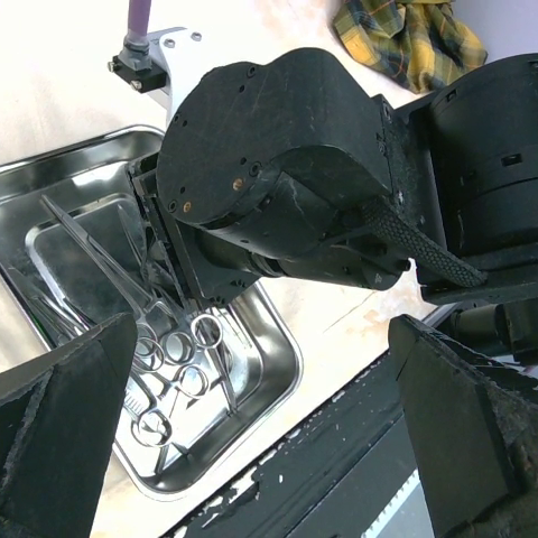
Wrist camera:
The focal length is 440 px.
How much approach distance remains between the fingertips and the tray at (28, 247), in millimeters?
Around 126 millimeters forward.

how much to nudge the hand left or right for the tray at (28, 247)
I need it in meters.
Best guess: 0.165 meters to the left.

